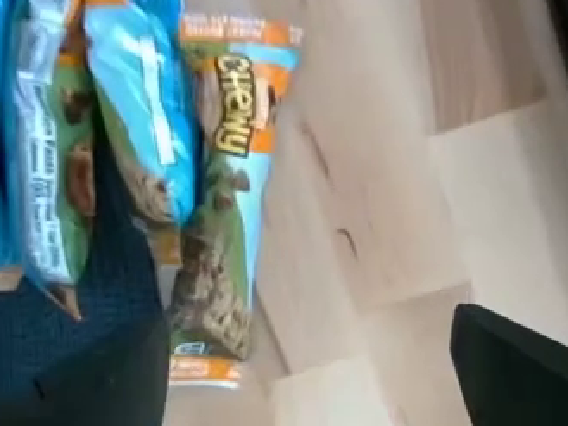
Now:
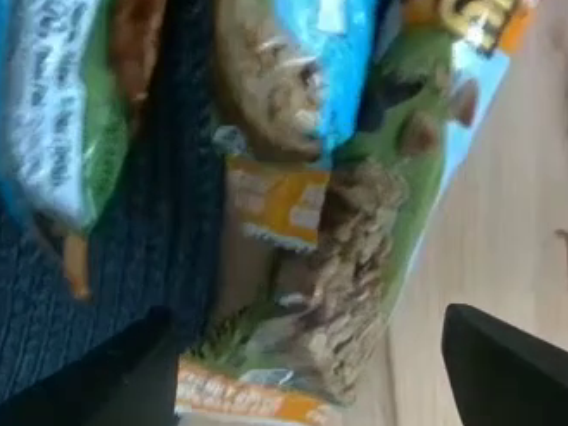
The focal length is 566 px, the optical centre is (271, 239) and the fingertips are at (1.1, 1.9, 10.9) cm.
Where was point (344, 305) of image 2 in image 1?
[212, 294]
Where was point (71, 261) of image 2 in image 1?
[70, 304]
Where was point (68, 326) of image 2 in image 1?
[77, 342]
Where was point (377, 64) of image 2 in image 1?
[202, 171]
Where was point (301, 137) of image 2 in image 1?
[164, 215]
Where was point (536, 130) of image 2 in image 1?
[309, 175]
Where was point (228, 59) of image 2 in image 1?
[127, 187]
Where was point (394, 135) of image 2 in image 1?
[212, 204]
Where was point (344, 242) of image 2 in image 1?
[202, 261]
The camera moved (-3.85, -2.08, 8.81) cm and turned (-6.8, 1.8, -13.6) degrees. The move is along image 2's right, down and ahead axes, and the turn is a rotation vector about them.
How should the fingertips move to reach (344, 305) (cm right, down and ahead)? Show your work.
Match in image 1: (212, 294)
Lens distortion: small
Corrected for the turn = (212, 294) rotated by (6.8, -1.8, 13.6) degrees = (191, 210)
Disparity in x = 191 - 344 = -153 px
Pixels from centre = 191 - 271 = -80 px
Depth = (focal length * move right - pixels from centre * move ahead) / disparity = (566 * (-3.85) - (-80) * 8.81) / (-153) = (-2179.1 - (-704.8)) / (-153) = -1474.3 / (-153) = 9.6 cm
Right of the camera = (x - centre x) * depth / focal length = (344 - 271) * 9.6 / 566 = 1.2 cm
Down from the camera = (y - centre y) * depth / focal length = (305 - 239) * 9.6 / 566 = 1.1 cm
Offset = (right, down, depth) - fingertips = (1.2, 1.1, 9.6) - (1.1, 1.9, 10.9) = (0.1, -0.8, -1.3) cm
Between the fingers? maybe
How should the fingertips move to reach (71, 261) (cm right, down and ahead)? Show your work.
Match in image 1: (70, 304)
Lens distortion: small
Corrected for the turn = (70, 304) rotated by (6.8, -1.8, 13.6) degrees = (48, 186)
Disparity in y = 186 - 261 = -75 px
Pixels from centre = 186 - 239 = -53 px
Depth = (focal length * move down - pixels from centre * move ahead) / disparity = (566 * (-2.08) - (-53) * 8.81) / (-75) = (-1177.28 - (-466.93)) / (-75) = -710.35 / (-75) = 9.5 cm
Right of the camera = (x - centre x) * depth / focal length = (71 - 271) * 9.5 / 566 = -3.4 cm
Down from the camera = (y - centre y) * depth / focal length = (261 - 239) * 9.5 / 566 = 0.4 cm
Offset = (right, down, depth) - fingertips = (-3.4, 0.4, 9.5) - (1.1, 1.9, 10.9) = (-4.5, -1.5, -1.4) cm
Between the fingers? no
